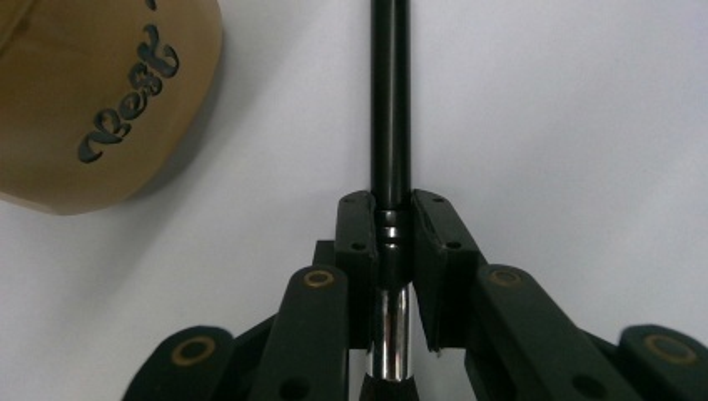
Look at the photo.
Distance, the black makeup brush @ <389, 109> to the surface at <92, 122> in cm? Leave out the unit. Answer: 6.5
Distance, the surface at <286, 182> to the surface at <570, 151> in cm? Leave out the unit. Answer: 8.6
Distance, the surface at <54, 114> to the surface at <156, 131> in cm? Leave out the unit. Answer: 2.6
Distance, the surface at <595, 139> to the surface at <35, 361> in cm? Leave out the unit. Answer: 18.6
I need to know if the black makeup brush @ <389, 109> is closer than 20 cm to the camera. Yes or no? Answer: yes
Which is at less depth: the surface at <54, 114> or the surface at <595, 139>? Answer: surface at <54, 114>
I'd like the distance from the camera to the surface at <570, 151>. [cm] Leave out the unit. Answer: 10.8
